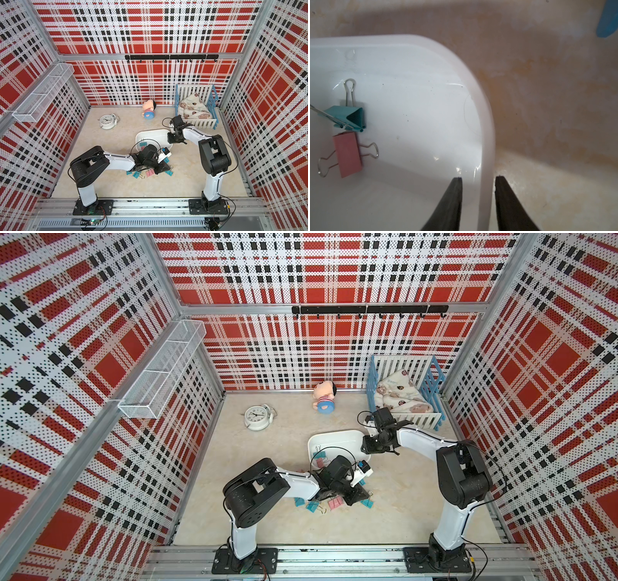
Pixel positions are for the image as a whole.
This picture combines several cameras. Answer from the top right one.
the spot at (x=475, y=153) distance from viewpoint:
13.6 cm.
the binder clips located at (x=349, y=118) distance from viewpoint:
17.6 cm.
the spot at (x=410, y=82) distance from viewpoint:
15.0 cm.
